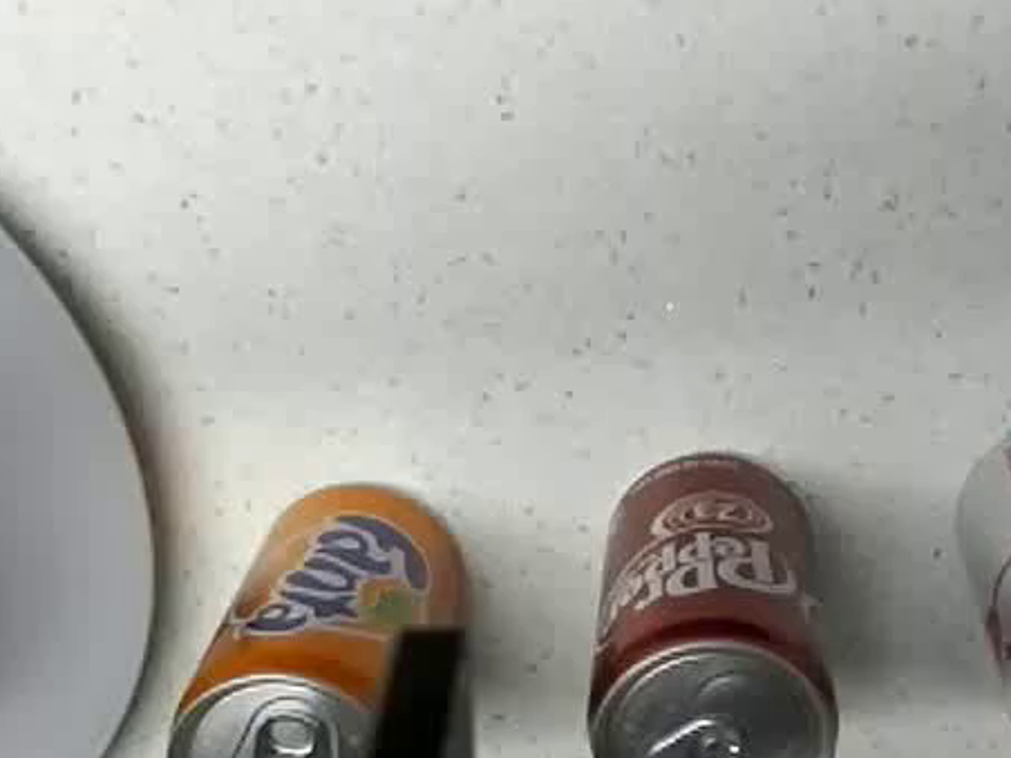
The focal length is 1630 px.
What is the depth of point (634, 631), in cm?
36.9
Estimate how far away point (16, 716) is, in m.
0.483
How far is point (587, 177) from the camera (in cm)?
41.6
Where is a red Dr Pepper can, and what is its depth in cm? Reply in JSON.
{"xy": [714, 714], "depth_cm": 36.0}
